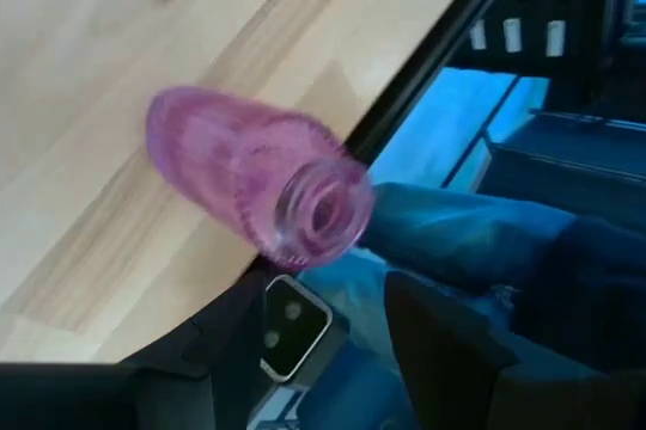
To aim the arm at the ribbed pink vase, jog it 2.2 centimeters left and 3.4 centimeters up.
